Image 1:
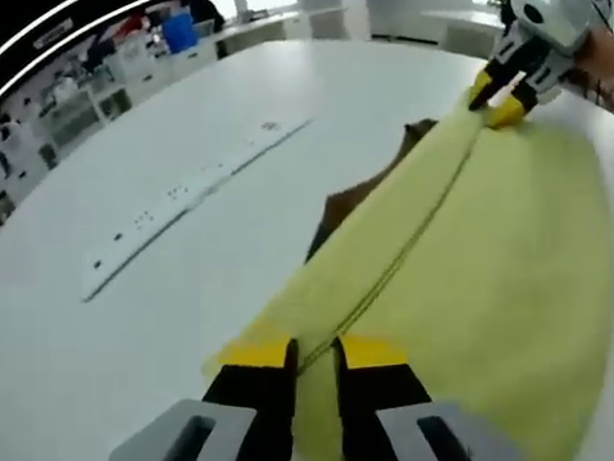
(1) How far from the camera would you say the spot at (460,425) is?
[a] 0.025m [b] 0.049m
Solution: b
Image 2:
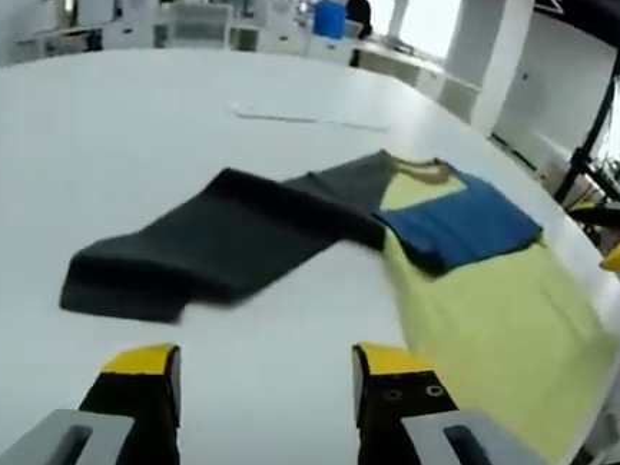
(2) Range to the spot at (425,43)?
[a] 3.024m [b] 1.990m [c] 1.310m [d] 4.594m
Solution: d
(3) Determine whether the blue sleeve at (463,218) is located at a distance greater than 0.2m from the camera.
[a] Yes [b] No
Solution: a
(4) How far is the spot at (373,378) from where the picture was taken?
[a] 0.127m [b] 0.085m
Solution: b
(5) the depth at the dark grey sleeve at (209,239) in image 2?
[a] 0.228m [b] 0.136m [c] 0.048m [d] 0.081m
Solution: a
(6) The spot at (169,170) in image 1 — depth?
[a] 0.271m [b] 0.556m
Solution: a
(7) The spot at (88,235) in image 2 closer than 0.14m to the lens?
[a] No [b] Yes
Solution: a
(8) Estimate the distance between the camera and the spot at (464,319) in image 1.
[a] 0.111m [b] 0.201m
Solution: a
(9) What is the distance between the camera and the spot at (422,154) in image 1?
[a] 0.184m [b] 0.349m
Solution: a
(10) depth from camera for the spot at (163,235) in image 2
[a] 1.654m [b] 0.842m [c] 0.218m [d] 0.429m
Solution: c
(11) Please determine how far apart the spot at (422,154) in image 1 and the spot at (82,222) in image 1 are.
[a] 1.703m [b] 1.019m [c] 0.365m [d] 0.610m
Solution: c
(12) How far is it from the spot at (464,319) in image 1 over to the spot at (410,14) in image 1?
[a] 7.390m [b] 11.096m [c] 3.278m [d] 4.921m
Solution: d
